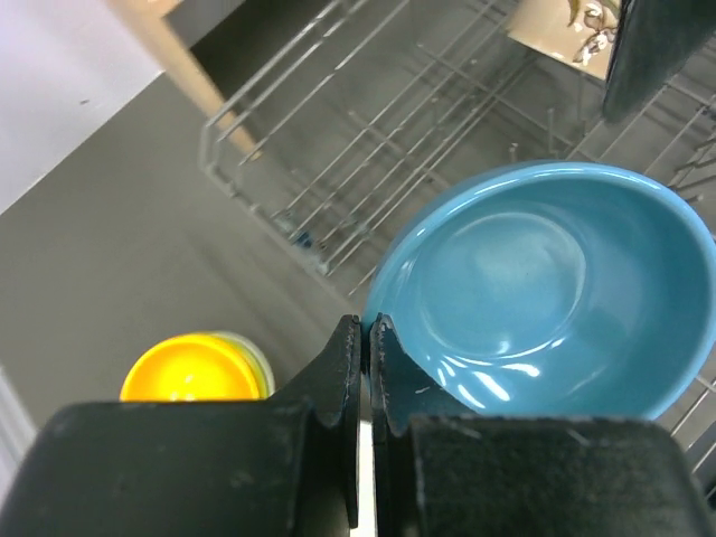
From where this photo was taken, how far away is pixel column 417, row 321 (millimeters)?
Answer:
172 mm
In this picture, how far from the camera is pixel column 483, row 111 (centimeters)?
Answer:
47.9 cm
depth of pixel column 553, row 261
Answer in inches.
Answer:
6.6 in
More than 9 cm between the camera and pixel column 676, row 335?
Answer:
Yes
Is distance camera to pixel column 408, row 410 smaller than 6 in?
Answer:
Yes
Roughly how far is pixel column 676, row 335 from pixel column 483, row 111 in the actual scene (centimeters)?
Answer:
38.4 cm
